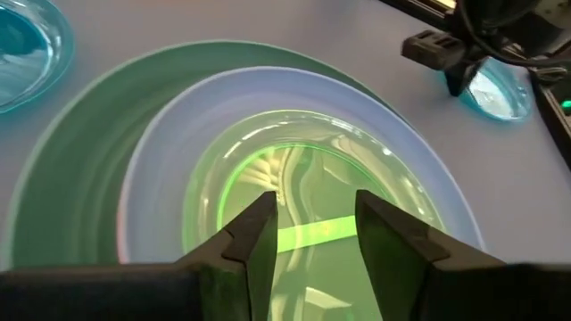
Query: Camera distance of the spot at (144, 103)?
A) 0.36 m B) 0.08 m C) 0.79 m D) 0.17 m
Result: D) 0.17 m
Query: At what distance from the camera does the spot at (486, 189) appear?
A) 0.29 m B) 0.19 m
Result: A) 0.29 m
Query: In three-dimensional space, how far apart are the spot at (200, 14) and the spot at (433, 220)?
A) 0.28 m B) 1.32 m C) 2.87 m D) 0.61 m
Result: A) 0.28 m
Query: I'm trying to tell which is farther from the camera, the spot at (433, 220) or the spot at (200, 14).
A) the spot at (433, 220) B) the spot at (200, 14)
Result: B) the spot at (200, 14)
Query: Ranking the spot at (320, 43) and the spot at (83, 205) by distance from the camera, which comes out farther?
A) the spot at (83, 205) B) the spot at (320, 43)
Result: B) the spot at (320, 43)
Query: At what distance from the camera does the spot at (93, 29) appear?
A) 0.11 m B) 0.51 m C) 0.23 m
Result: C) 0.23 m
